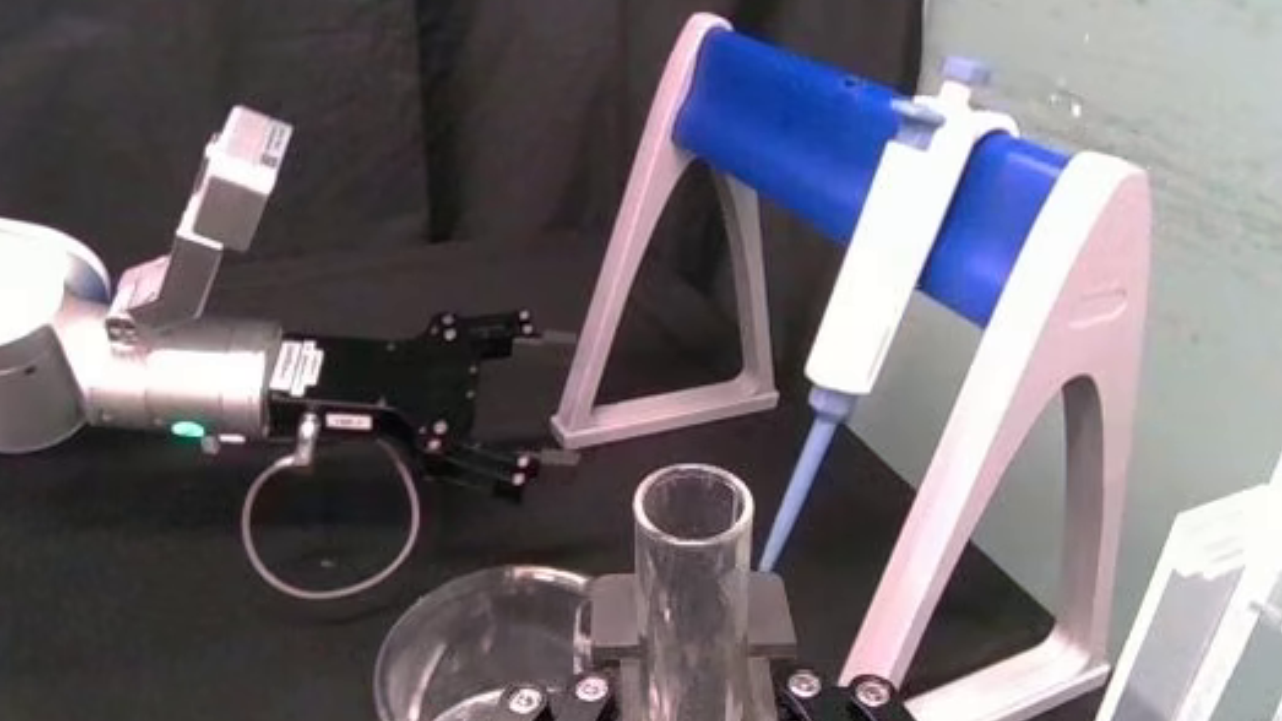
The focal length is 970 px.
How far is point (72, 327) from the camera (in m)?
0.435
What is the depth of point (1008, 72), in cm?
89.4
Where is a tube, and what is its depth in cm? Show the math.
Position in the image: (692, 508)
Edge pixels: (641, 632), (746, 632)
Size in pixels = 746 - 641 = 105 px
Real size ≈ 1.5 cm
Depth = focal length · real size / size in pixels = 970 · 1.5 / 105 = 13.9 cm
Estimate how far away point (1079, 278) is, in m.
0.337
